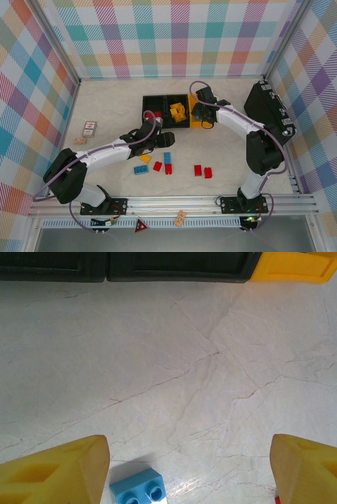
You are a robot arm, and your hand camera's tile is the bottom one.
How much space is there between your fingertips and the blue brick at column 138, row 489, in metres? Round it. Reply in plain English.
Answer: The gap between the jaw tips and the blue brick at column 138, row 489 is about 0.08 metres.
